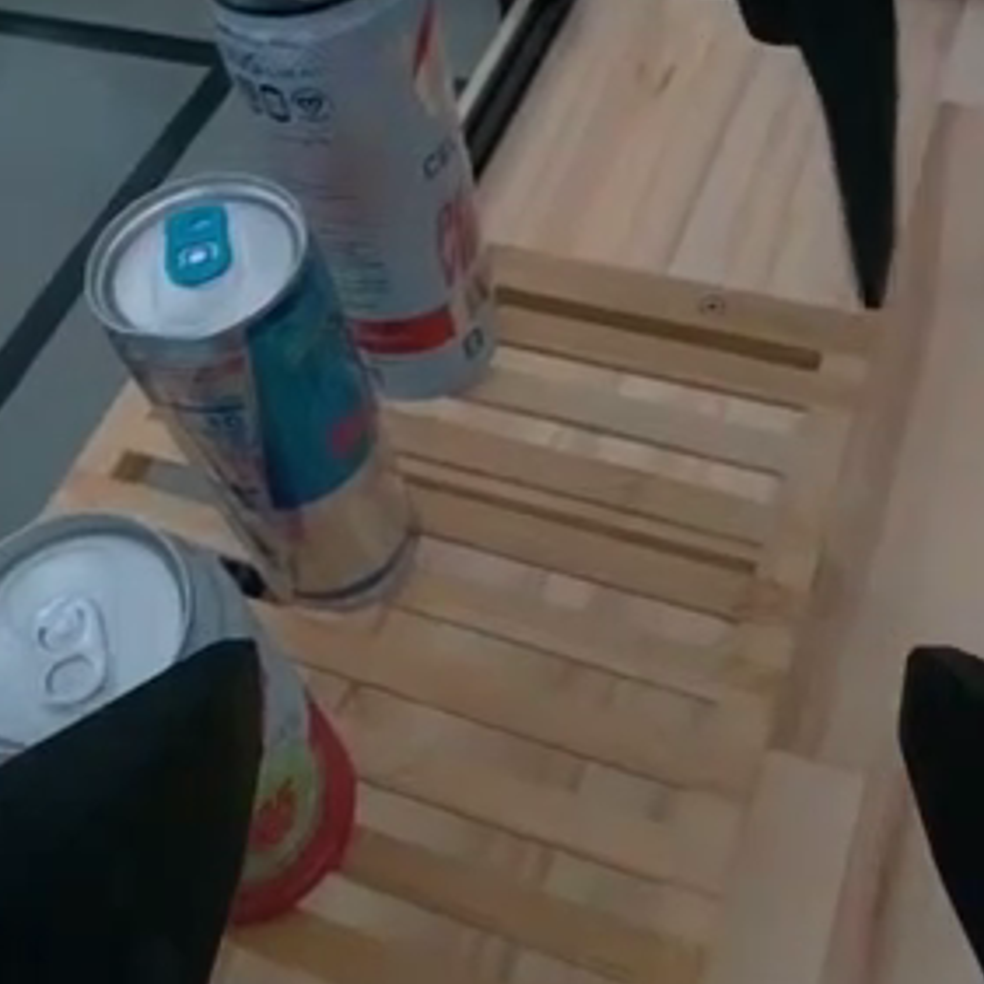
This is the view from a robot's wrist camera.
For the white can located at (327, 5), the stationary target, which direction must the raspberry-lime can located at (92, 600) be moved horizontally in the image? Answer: right
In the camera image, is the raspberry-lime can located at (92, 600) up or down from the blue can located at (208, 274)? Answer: down
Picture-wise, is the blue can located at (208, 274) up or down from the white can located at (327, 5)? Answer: down
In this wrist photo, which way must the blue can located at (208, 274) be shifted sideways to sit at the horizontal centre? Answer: right
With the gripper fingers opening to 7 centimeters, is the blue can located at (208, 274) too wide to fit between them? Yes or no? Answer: no
